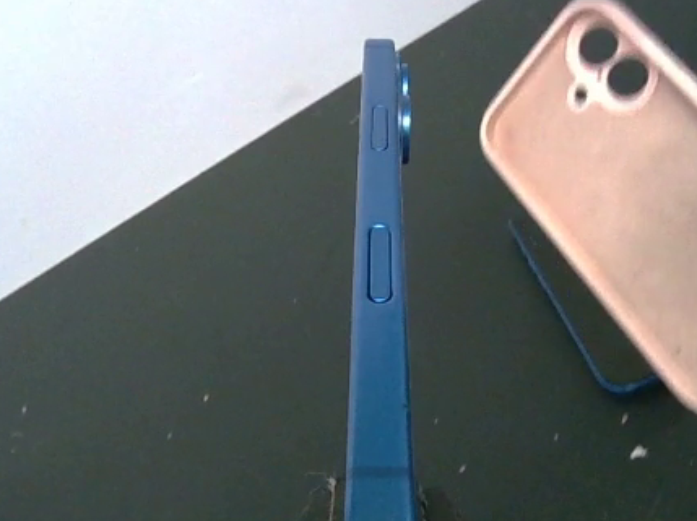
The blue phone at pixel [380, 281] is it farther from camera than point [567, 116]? No
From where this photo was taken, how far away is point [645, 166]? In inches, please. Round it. About 9 in
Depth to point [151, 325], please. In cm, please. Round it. About 49 cm
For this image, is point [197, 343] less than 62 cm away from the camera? Yes
